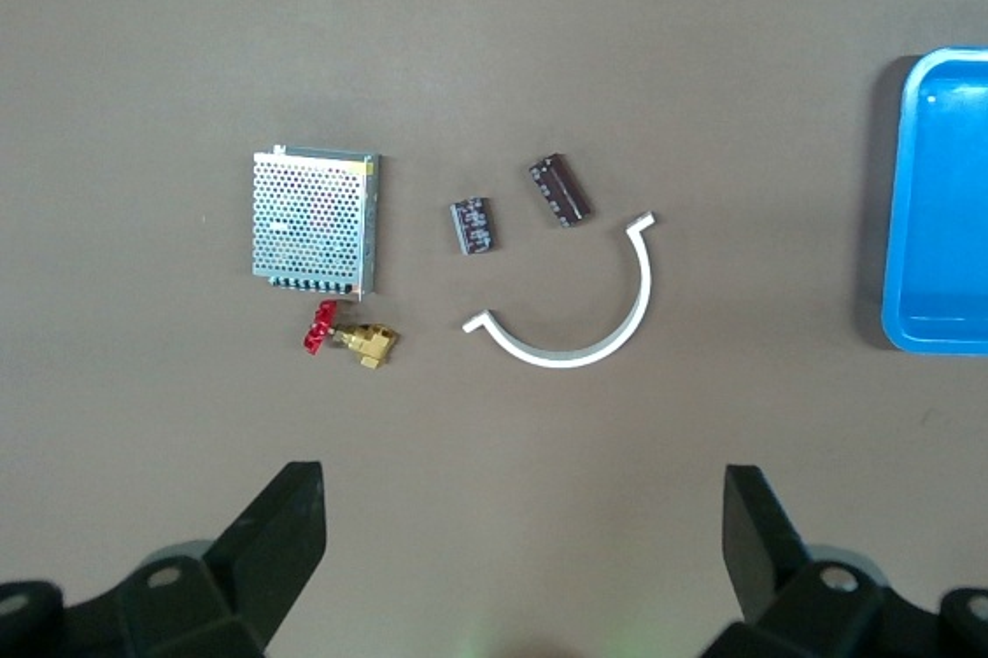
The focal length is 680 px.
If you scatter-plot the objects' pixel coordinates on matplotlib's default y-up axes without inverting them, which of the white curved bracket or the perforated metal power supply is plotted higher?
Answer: The white curved bracket
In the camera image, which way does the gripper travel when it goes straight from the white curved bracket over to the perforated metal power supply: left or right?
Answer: Left
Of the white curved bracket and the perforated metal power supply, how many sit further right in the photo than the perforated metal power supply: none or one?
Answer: One
